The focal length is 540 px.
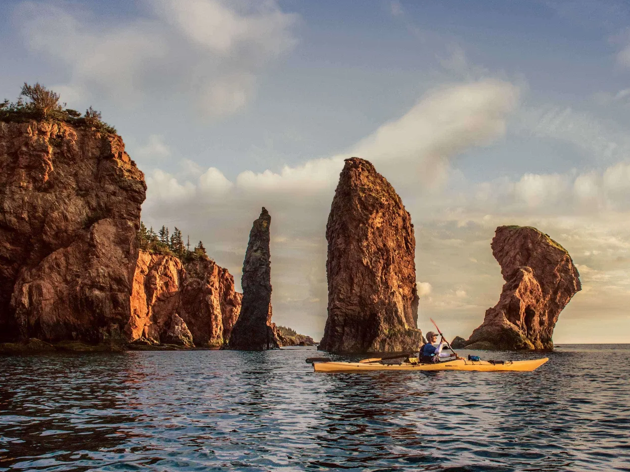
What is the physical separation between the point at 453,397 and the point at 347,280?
161ft

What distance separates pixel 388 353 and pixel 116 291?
31.2 meters

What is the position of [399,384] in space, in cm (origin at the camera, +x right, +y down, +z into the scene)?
(413, 716, 2528)

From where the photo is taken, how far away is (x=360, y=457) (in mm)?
10311

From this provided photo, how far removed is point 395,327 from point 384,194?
20.1m

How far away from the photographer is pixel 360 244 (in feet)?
228

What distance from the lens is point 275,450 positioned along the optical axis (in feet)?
36.0

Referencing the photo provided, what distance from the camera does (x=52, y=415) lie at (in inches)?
595

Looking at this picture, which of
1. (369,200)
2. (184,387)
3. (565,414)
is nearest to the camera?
(565,414)

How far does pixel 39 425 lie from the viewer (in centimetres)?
1352

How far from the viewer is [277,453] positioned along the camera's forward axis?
1068 centimetres

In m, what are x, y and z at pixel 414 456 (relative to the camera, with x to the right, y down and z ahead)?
(1.95, 4.31, 10.21)

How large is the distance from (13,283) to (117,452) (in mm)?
58317

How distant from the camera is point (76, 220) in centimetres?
6278

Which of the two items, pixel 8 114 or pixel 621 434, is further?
pixel 8 114

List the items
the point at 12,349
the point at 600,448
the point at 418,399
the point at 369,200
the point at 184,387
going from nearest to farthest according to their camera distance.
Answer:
the point at 600,448 < the point at 418,399 < the point at 184,387 < the point at 12,349 < the point at 369,200

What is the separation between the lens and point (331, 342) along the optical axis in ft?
234

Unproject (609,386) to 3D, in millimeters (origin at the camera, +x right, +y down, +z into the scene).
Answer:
(14928, 7648, 25620)

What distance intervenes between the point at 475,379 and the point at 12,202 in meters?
52.4

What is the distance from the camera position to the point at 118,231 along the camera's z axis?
2530 inches

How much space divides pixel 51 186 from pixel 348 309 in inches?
1454

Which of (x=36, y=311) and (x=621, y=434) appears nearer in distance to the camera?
(x=621, y=434)

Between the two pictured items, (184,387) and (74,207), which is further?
(74,207)
